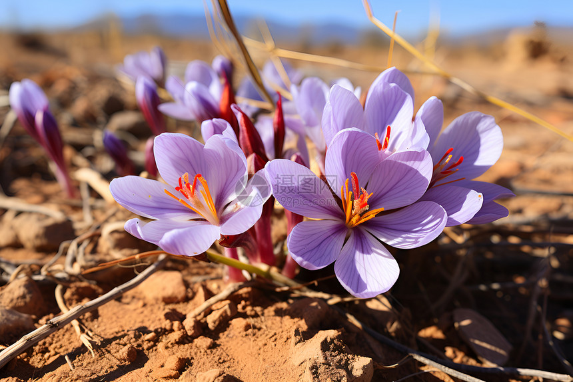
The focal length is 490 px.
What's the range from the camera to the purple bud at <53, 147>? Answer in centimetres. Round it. 26 cm
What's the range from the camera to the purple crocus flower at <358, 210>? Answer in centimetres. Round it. 16 cm
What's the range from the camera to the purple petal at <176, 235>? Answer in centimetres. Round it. 14 cm
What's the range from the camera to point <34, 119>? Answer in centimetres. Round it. 26 cm
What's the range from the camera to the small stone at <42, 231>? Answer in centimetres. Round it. 22 cm
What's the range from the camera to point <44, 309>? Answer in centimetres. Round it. 18 cm
